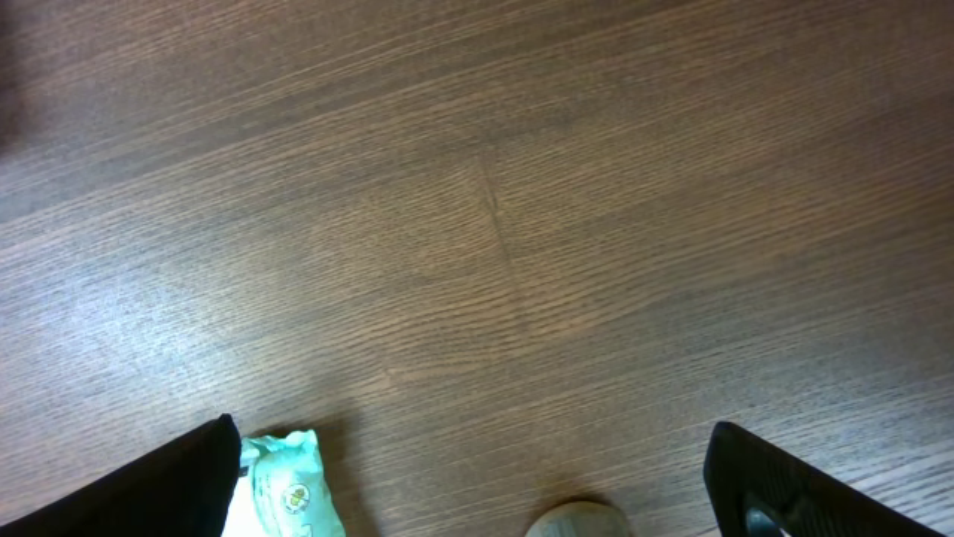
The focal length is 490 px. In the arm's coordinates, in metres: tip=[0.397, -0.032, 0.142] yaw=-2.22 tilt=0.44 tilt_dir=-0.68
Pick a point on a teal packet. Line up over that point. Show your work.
Teal packet: at (295, 513)
Spot straight below the gripper: (469, 340)
Gap right in the image ~ -0.077 m
Gap up in the image ~ -0.074 m
Image right, in the arm's axes = (cos(yaw), sin(yaw)) = (cos(-2.22), sin(-2.22)) = (-0.605, -0.797)
Image up, in the arm's axes = (-sin(yaw), cos(yaw)) = (0.797, -0.605)
Move = gap right * image right + gap up * image up = -0.077 * (-0.605, -0.797) + (-0.074) * (0.797, -0.605) = (-0.012, 0.106) m
Target = tip + move = (0.397, -0.032) + (-0.012, 0.106) = (0.385, 0.074) m
Length of the move = sqrt((-0.012)**2 + 0.106**2) = 0.107 m
Lined up already (within 0.02 m)? 0.107 >= 0.02, so no
